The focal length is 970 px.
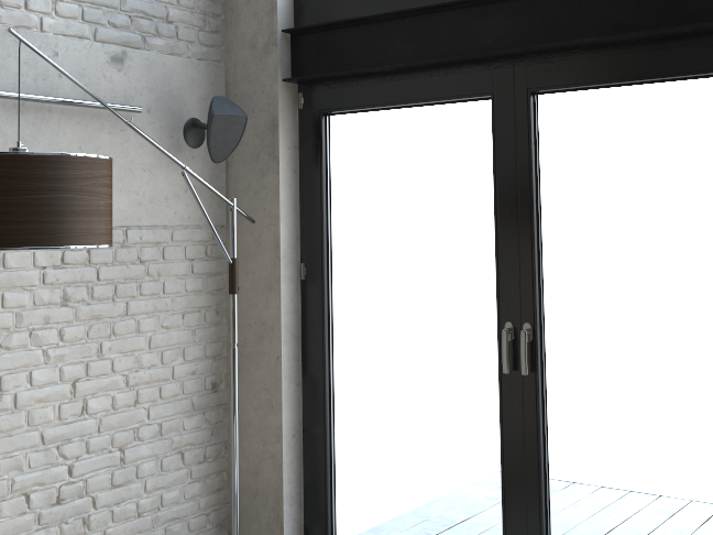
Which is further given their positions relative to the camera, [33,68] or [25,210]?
[33,68]

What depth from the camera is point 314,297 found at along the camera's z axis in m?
4.58

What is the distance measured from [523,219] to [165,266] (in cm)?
161

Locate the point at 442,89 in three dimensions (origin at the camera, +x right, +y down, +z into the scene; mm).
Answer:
(370, -760, 4117)

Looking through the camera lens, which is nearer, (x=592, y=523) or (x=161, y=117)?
(x=161, y=117)

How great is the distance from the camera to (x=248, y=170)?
15.1 feet

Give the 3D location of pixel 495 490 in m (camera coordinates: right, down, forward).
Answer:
(0.89, 1.42, 6.46)

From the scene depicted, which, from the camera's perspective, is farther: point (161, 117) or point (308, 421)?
point (308, 421)

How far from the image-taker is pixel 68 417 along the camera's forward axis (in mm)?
3996

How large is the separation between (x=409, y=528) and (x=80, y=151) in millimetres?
2955

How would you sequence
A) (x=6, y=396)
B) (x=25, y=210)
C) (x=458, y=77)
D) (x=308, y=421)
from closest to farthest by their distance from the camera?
1. (x=25, y=210)
2. (x=6, y=396)
3. (x=458, y=77)
4. (x=308, y=421)

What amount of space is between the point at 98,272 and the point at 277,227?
0.86 meters

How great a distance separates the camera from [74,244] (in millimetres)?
2774

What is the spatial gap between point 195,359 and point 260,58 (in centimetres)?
144

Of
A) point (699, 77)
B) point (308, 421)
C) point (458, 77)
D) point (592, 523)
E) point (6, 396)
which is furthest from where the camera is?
point (592, 523)

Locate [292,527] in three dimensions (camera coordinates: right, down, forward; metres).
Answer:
(-0.30, 1.18, 4.62)

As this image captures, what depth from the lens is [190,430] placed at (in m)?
4.56

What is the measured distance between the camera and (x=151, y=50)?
169 inches

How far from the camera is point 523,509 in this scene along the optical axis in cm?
400

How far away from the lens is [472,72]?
4.03 metres

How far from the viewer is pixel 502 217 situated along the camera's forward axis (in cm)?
399

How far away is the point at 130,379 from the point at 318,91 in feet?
5.06

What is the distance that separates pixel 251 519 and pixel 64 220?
2.36 meters
